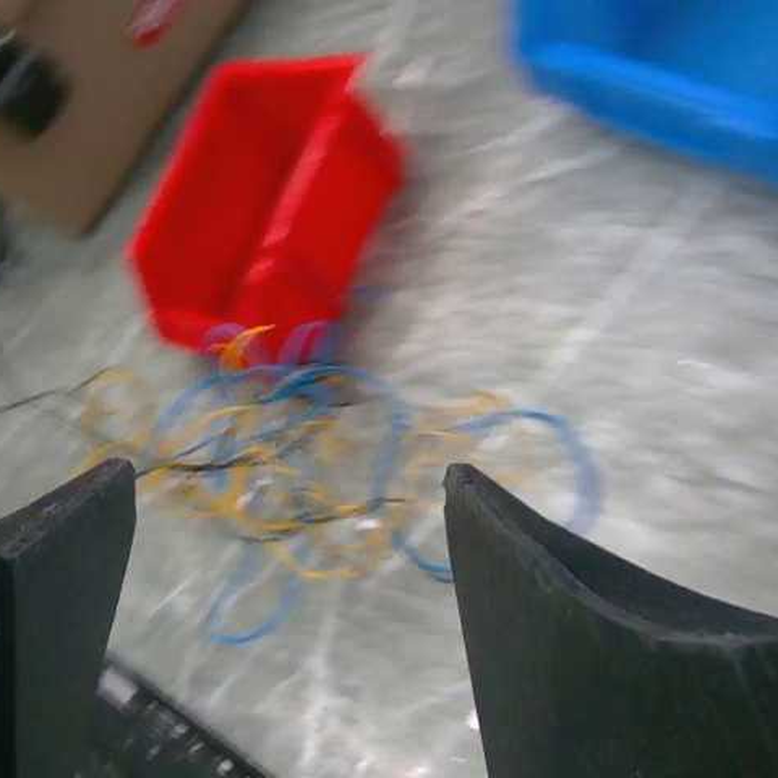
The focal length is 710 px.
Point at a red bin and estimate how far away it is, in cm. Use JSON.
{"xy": [218, 222], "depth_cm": 46.8}
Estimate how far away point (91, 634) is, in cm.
12.1
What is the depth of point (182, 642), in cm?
40.8
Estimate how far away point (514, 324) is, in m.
0.358
